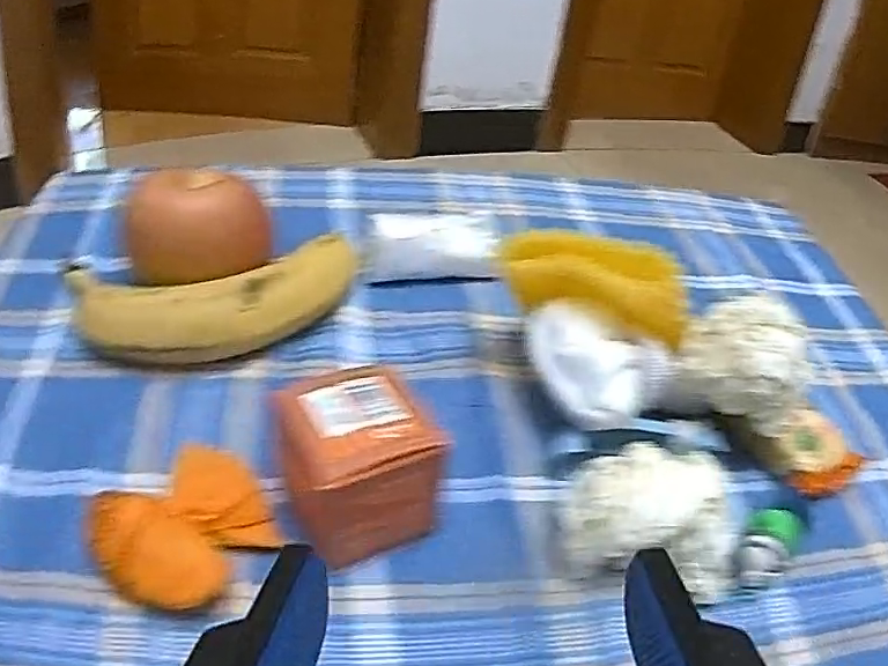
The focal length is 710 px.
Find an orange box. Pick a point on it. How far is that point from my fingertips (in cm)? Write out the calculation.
Where the fingertips would meet: at (482, 564), depth ≈ 13.1 cm
Orange box: at (361, 452), depth ≈ 21.1 cm
Ahead = object depth - fingertip depth = 21.1 - 13.1 = 8.0 cm
Right of the fingertips ≈ -3.7 cm
Down from the fingertips ≈ -1.3 cm
Total distance = sqrt(ahead^2 + right^2 + down^2) = sqrt(8.0^2 + (-3.7)^2 + (-1.3)^2) = 8.9 cm
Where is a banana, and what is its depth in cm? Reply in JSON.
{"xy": [226, 317], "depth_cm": 28.3}
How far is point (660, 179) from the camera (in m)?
1.886
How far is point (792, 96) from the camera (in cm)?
210.1
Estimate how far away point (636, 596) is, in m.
0.111
